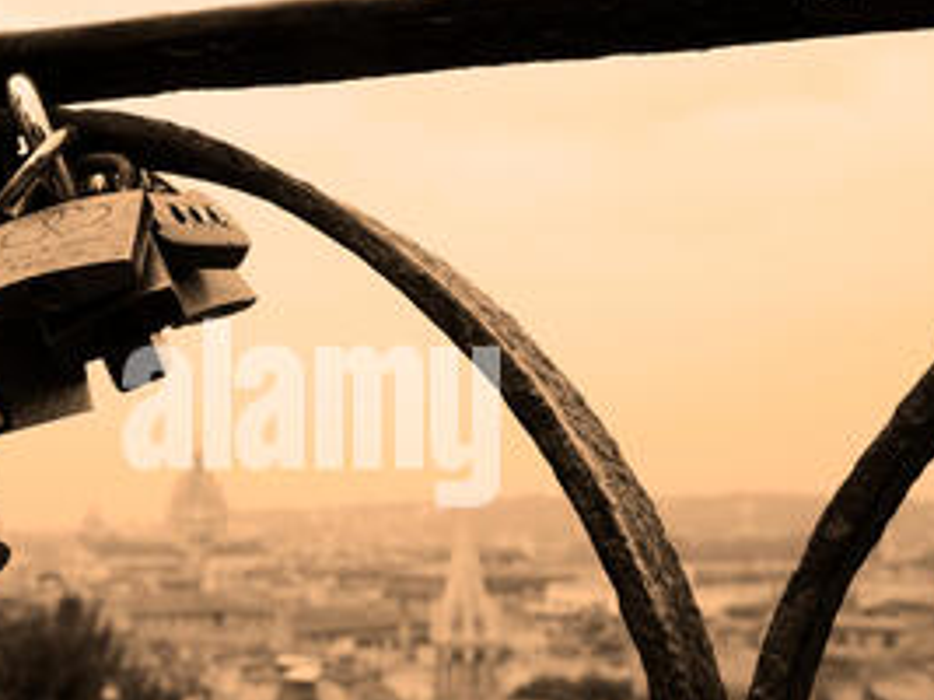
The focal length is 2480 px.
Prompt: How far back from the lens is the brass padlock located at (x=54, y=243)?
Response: Looks like 59.9 centimetres.

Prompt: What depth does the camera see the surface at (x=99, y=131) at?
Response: Approximately 64.2 centimetres.

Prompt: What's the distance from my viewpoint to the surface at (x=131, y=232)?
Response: Maybe 59.2 centimetres.

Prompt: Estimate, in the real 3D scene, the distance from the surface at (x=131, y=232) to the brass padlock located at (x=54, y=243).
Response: Roughly 2.1 centimetres.

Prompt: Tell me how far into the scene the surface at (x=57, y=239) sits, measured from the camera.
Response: The depth is 60.0 centimetres.

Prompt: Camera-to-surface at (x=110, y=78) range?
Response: 64.4 centimetres, roughly.

